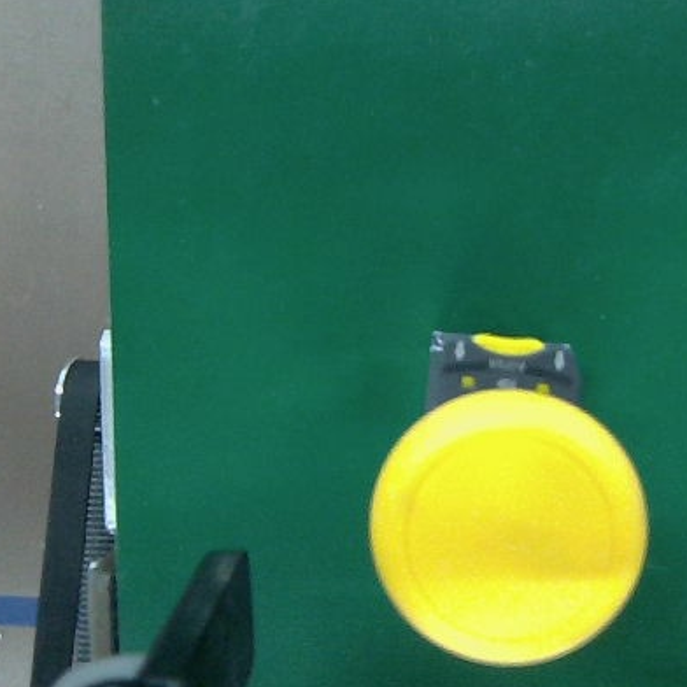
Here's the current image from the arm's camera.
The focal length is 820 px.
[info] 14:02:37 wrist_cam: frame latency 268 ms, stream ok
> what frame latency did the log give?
the log gave a frame latency of 268 ms.
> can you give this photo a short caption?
a round yellow object and a small dark grey device with yellow markings on a green surface.
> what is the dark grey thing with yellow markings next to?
it's right next to the round yellow object, which partly covers it.
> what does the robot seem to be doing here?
maybe reaching for items on a green surface
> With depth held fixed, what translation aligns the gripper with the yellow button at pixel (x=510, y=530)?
Adjust 0.002 meters right and 0.015 meters up.
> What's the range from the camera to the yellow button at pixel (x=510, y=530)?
Roughly 0.140 meters from the viewpoint.
